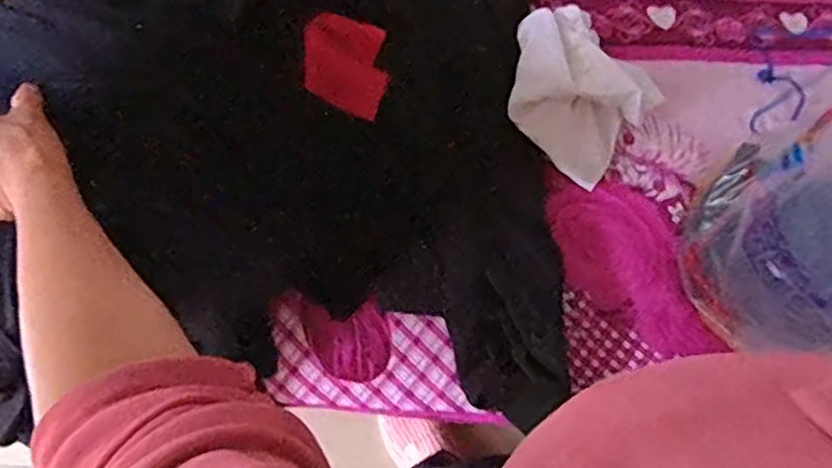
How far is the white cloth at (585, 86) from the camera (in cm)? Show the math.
Opposite edges: (517, 29), (622, 136)
Physical size ≈ 19.6 cm
Apparent size = sqrt((622 - 517)^2 + (136 - 29)^2) = 150 px
Focal length ≈ 680 px
Distance = focal length * physical size / apparent size = 680 * 19.6 / 150 = 88.9 cm
